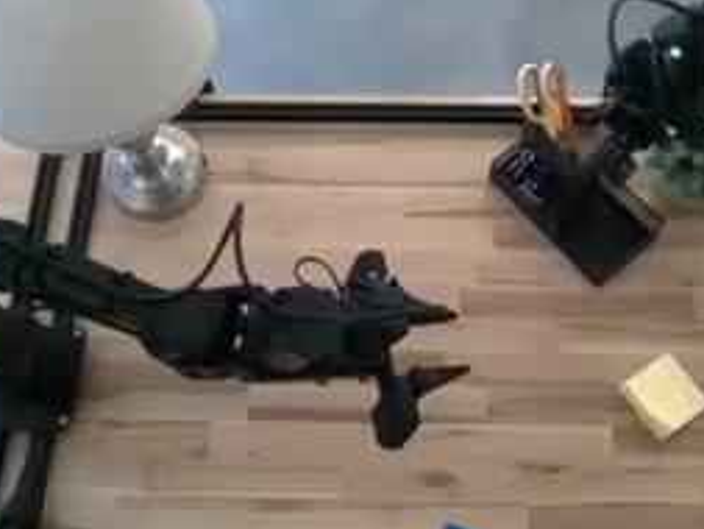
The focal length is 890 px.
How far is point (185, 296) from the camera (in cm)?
77.2
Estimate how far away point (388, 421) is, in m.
0.794
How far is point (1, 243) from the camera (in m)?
0.676
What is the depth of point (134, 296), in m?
0.742
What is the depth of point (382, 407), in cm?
80.8
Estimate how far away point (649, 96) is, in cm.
89.8
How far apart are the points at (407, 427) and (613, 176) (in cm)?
34.7
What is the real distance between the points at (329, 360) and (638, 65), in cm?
42.9
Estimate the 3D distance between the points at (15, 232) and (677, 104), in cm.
62.2
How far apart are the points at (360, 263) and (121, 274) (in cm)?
23.3
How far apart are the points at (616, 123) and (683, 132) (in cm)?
8.2
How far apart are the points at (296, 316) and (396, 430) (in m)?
0.147
